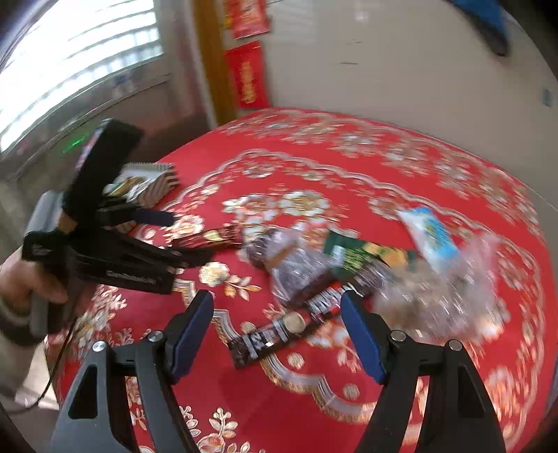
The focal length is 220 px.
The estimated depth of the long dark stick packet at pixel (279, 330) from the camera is 5.9 inches.
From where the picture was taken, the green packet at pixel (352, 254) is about 7.4 inches away.
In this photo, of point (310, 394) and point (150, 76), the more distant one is point (150, 76).
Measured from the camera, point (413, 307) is 4.4 inches away.
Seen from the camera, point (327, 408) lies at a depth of 4.4 inches.
